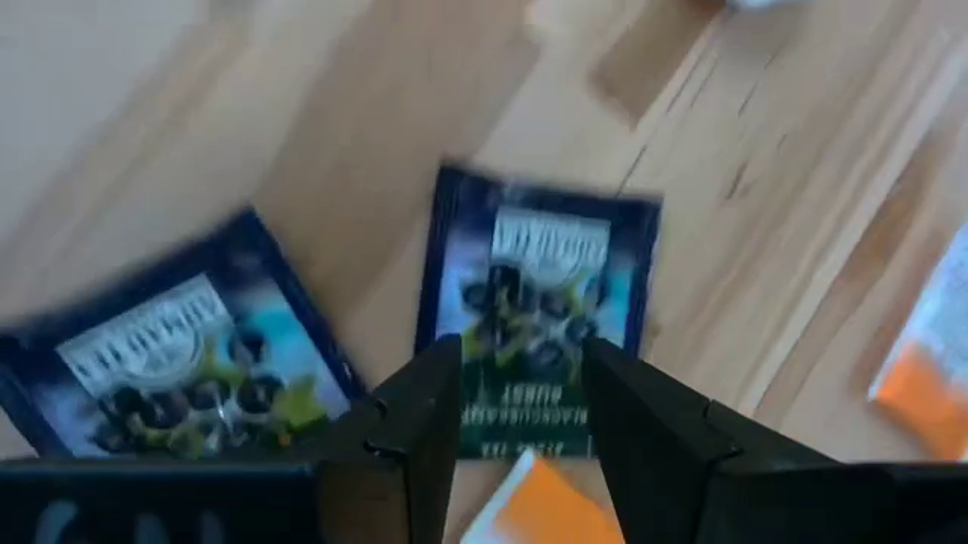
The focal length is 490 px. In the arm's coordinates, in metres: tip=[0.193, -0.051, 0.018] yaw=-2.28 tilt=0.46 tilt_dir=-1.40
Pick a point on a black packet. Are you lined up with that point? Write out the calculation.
Black packet: pixel (540, 304)
Where the gripper would land: (506, 350)
Gap right in the image ≈ 0.009 m
Gap up in the image ≈ 0.012 m
Image right, in the arm's axes = (cos(yaw), sin(yaw)) = (cos(-2.28), sin(-2.28)) = (-0.651, -0.759)
Image up, in the arm's axes = (-sin(yaw), cos(yaw)) = (0.759, -0.651)
Move = gap right * image right + gap up * image up = 0.009 * (-0.651, -0.759) + 0.012 * (0.759, -0.651) = (0.003, -0.015) m
New position = tip + move = (0.193, -0.051) + (0.003, -0.015) = (0.196, -0.066) m
Length of the move = sqrt(0.003^2 + (-0.015)^2) = 0.015 m
Lined up (within 0.02 m)? 0.015 < 0.02, so yes
